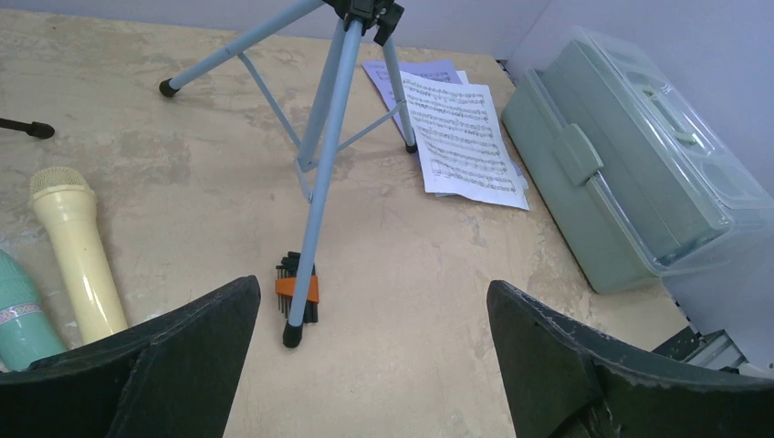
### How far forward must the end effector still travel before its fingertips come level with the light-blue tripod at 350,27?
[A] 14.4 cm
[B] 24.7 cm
B

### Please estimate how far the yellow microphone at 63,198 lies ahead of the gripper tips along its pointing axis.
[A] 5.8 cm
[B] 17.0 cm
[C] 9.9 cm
B

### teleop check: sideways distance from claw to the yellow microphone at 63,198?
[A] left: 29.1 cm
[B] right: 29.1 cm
A

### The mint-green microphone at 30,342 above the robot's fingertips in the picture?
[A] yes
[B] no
B

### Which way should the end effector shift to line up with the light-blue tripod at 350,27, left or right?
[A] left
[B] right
A

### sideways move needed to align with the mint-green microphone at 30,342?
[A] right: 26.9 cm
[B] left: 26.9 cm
B

